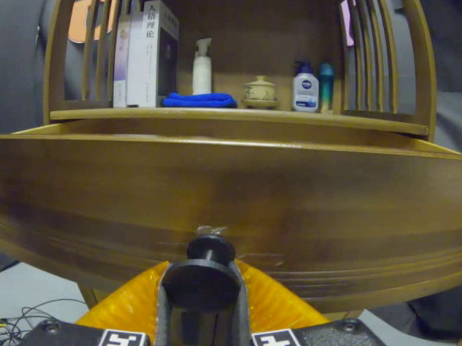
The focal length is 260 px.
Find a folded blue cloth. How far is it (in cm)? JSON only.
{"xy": [199, 101], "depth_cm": 49.0}
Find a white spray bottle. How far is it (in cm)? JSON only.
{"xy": [203, 68], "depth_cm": 57.0}
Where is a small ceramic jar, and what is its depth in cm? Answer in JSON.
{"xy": [259, 93], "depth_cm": 54.7}
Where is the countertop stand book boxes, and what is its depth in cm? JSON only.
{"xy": [147, 56], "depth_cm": 46.8}
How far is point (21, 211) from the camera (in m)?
0.167
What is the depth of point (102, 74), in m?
0.465
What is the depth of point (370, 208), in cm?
12.4
